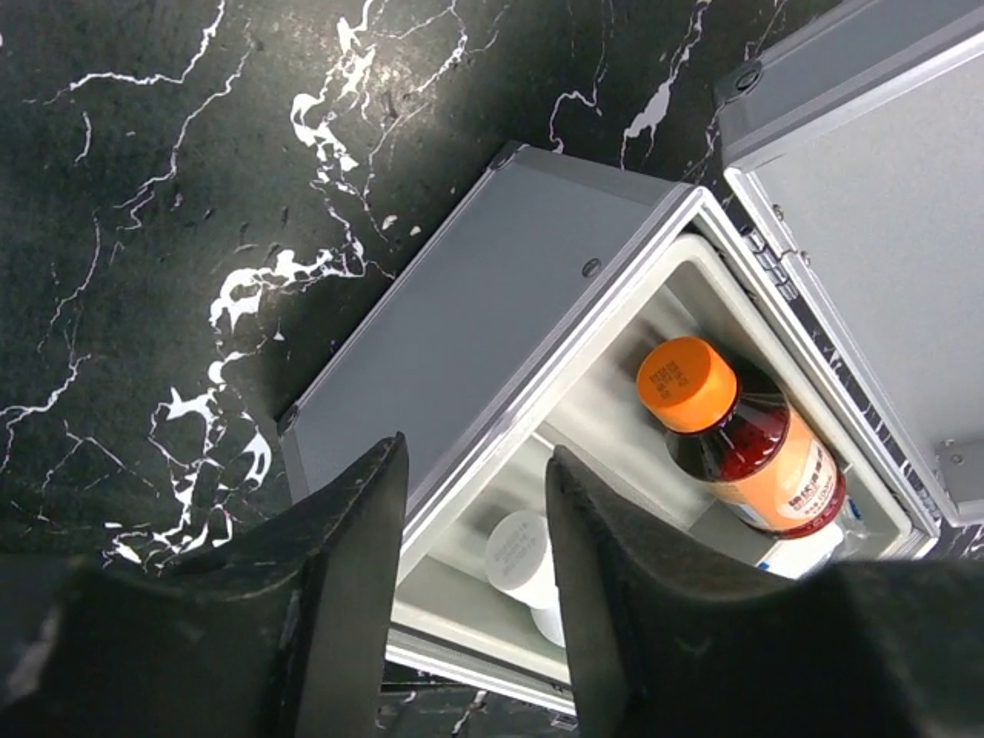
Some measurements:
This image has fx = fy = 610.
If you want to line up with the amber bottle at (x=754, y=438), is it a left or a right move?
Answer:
right
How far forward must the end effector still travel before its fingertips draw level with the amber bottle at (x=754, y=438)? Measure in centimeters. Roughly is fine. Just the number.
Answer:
3
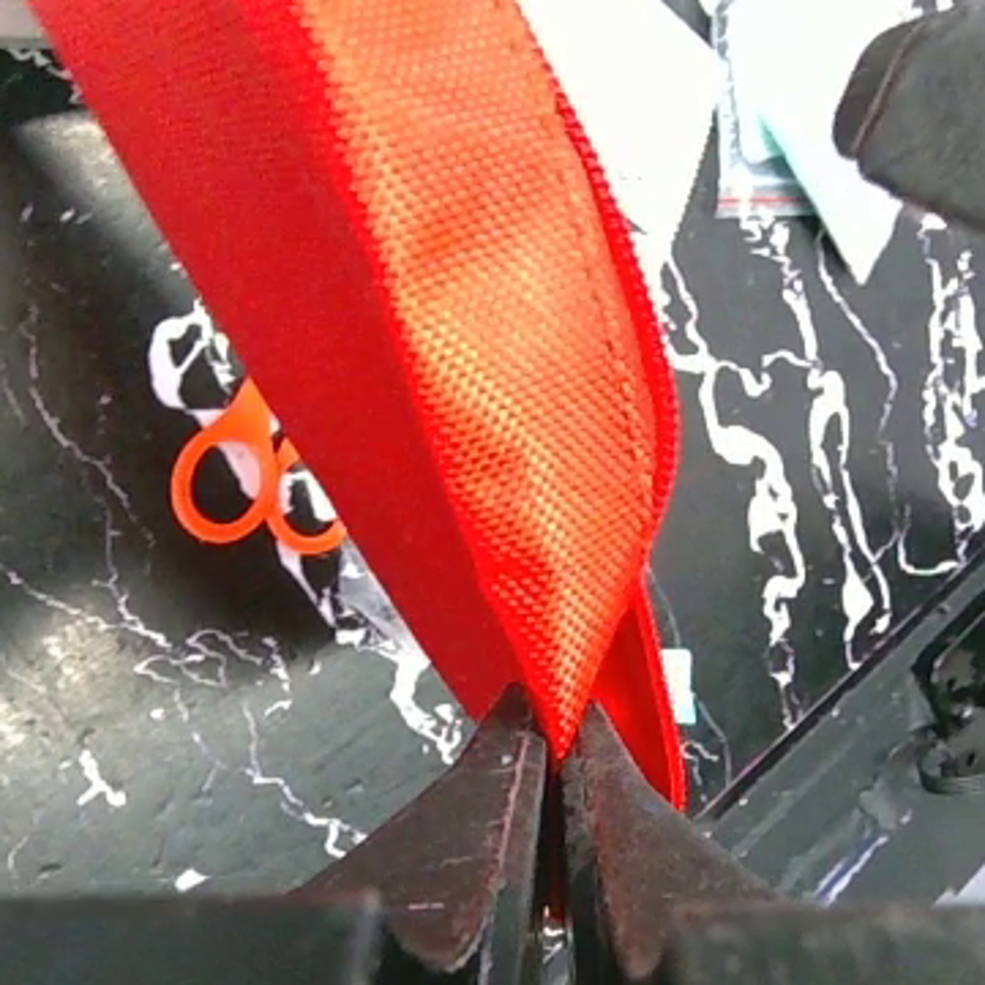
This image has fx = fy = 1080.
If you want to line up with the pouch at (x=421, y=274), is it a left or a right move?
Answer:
left
